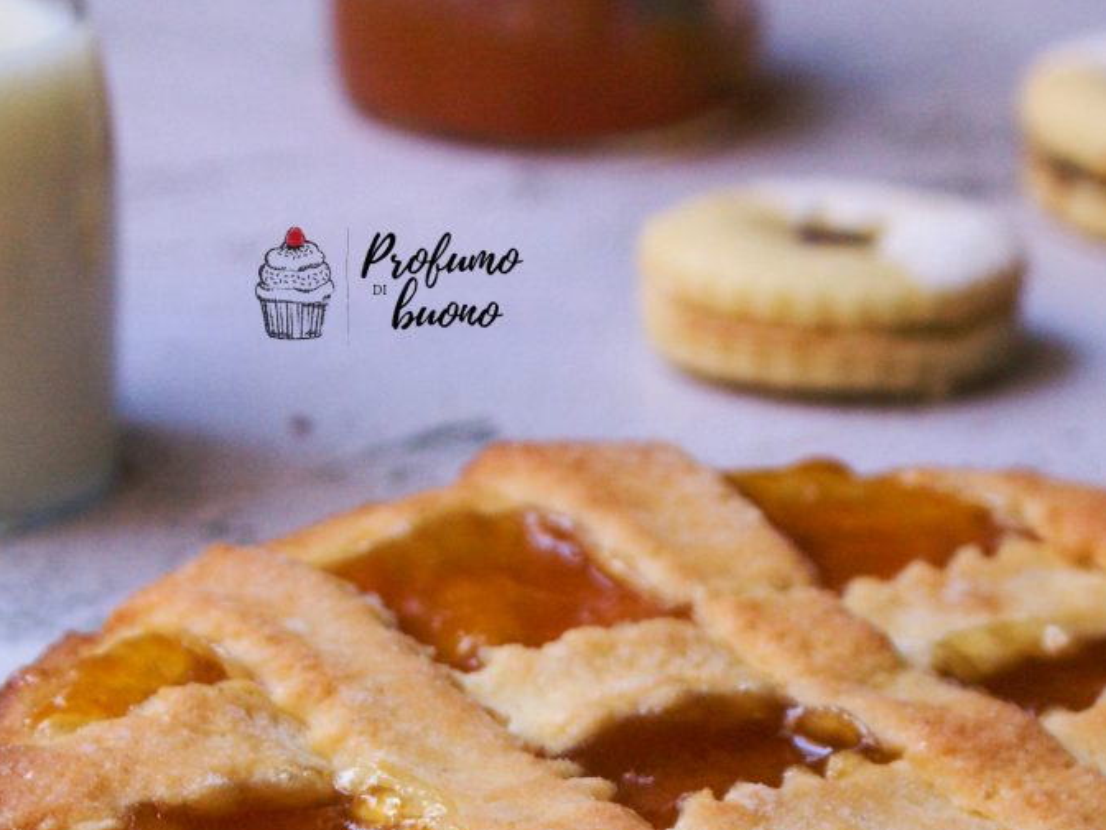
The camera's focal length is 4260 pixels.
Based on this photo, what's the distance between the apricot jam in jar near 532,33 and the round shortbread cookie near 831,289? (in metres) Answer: 0.112 metres.
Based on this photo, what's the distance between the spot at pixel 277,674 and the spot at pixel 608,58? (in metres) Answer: 0.268 metres.
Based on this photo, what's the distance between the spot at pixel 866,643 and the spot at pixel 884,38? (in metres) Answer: 0.370 metres.
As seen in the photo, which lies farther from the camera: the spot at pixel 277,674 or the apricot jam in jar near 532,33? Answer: The apricot jam in jar near 532,33.
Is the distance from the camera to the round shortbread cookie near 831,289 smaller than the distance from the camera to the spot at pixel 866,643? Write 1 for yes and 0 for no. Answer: 0
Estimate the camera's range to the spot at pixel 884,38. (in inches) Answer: 35.0 inches.
